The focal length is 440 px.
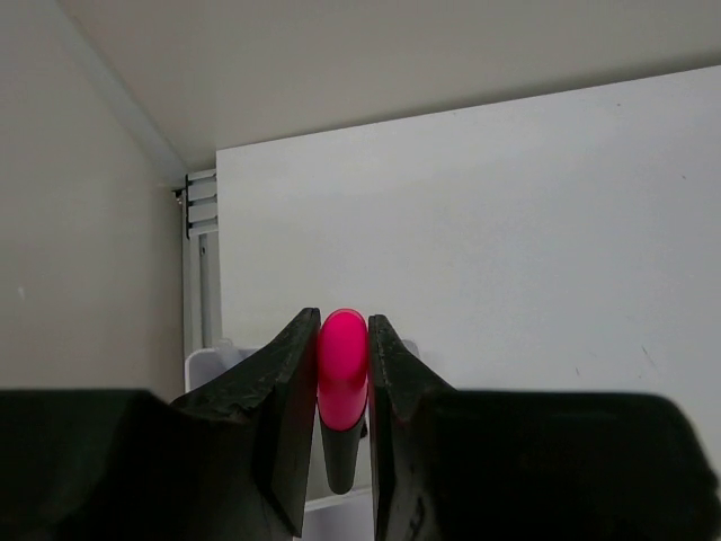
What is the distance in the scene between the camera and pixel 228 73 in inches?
16.79

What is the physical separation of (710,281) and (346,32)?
1.344ft

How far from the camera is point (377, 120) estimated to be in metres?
0.517

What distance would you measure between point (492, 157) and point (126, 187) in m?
0.375

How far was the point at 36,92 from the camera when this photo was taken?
1.009 feet

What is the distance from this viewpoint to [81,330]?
30.8cm

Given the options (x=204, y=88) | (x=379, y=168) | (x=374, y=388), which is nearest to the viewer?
(x=374, y=388)

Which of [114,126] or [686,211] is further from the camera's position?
[686,211]

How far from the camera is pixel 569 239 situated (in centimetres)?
43.4

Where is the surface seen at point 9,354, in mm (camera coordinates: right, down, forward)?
(-193, 44, 241)

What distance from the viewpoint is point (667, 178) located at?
1.505 ft

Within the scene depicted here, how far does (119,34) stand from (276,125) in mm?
170

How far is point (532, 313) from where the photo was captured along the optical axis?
1.318ft

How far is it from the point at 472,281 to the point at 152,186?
1.149 feet

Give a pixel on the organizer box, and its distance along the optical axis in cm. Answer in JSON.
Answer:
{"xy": [205, 362], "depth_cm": 26.5}

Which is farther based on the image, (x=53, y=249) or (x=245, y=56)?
(x=245, y=56)

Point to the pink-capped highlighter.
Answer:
[343,379]

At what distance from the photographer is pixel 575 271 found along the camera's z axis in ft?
1.372

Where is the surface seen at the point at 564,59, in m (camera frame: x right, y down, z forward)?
(0.225, -0.237, 0.482)
